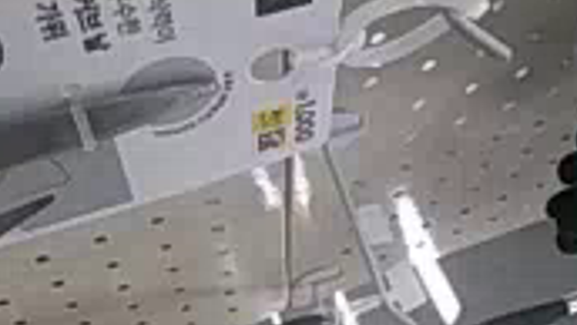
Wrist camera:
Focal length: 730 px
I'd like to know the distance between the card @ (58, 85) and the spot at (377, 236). 21.5 centimetres
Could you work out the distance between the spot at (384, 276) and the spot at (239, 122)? 16.3 centimetres
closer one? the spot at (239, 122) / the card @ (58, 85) The card @ (58, 85)
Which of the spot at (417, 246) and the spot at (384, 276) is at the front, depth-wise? The spot at (384, 276)
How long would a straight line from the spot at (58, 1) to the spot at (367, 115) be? 23.9 centimetres
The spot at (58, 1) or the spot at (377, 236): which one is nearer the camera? The spot at (58, 1)
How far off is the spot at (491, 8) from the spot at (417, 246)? 23.3 centimetres
